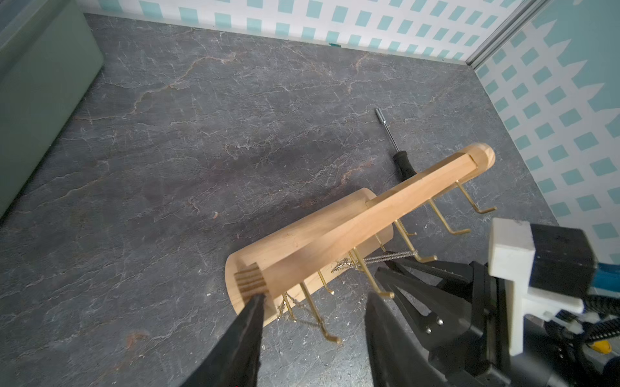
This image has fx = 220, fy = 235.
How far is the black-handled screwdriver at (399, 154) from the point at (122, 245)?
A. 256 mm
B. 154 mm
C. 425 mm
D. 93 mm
C
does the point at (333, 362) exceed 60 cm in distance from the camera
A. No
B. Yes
A
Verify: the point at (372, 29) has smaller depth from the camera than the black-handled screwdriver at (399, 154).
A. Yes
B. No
B
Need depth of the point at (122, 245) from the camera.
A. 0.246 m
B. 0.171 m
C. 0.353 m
A
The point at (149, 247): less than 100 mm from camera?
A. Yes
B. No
B
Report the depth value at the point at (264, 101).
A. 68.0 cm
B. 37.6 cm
B
